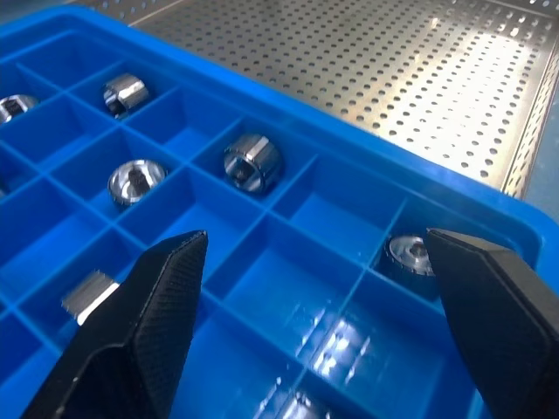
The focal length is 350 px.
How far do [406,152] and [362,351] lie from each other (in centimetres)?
10.0

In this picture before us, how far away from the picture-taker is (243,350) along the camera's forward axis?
6.23 inches

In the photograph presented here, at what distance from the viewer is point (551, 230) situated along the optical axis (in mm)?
144

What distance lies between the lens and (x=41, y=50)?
0.243 metres

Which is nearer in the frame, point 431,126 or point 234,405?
point 234,405

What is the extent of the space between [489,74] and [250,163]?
28.4cm

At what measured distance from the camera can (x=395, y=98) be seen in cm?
30.7

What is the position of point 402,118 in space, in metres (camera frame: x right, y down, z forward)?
(0.105, -0.079, 0.289)

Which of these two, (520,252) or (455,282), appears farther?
(520,252)

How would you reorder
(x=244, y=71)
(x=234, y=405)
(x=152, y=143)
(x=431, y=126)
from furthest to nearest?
(x=244, y=71) → (x=431, y=126) → (x=152, y=143) → (x=234, y=405)

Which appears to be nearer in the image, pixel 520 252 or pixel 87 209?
pixel 520 252

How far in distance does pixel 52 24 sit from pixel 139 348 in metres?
0.282

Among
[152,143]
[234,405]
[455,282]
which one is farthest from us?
[152,143]

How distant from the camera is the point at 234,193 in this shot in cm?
18.1

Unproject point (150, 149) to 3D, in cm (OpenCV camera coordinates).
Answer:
(-7.6, -3.7, 20.4)

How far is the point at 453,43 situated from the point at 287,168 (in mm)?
289

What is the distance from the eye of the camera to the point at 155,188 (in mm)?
182

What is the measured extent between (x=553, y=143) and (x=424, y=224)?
0.571ft

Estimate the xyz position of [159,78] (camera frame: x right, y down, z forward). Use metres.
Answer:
(-0.083, -0.093, 0.237)

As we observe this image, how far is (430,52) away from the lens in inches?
13.94

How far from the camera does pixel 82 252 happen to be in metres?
0.158

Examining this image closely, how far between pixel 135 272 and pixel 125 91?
0.199 m

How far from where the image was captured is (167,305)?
7.1 centimetres
